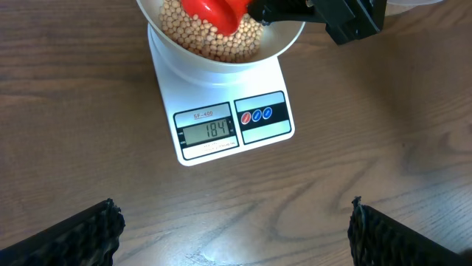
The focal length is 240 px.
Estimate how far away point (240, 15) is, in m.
0.248
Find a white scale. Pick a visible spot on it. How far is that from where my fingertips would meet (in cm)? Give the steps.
Where the fingertips would meet: at (235, 218), depth ≈ 9.5 cm
White scale: at (228, 111), depth ≈ 28.6 cm
Forward = object depth - fingertip depth = 28.6 - 9.5 = 19.1 cm
Right of the fingertips ≈ -1.0 cm
Down from the fingertips ≈ -6.0 cm
Straight-line distance = sqrt(forward^2 + right^2 + down^2) = sqrt(19.1^2 + (-1.0)^2 + (-6.0)^2) = 20.0 cm
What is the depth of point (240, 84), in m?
0.290
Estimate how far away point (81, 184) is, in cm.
25.3
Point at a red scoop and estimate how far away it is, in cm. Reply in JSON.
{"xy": [223, 12], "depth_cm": 24.0}
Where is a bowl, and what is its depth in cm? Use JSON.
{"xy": [281, 33], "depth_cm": 25.0}
